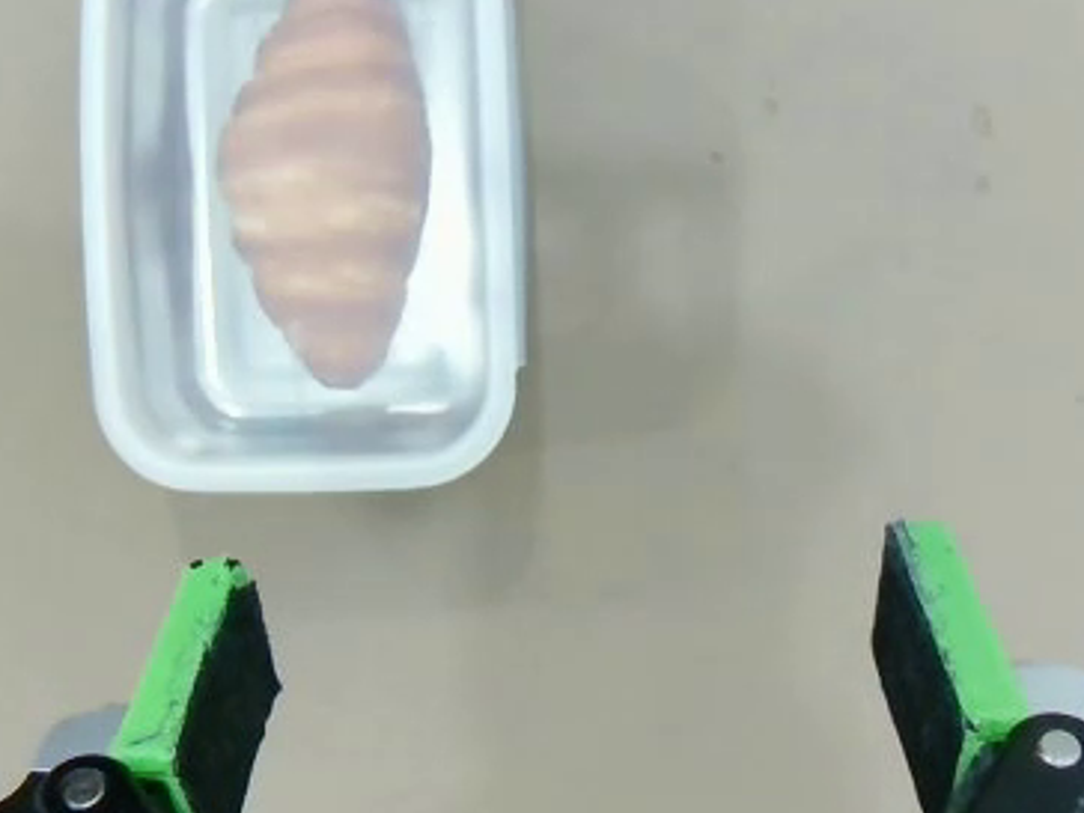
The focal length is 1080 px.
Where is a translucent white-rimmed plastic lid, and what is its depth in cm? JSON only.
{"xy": [209, 400], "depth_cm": 37.1}
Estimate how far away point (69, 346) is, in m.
0.37
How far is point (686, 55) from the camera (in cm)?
36.5
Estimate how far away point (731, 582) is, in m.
0.38
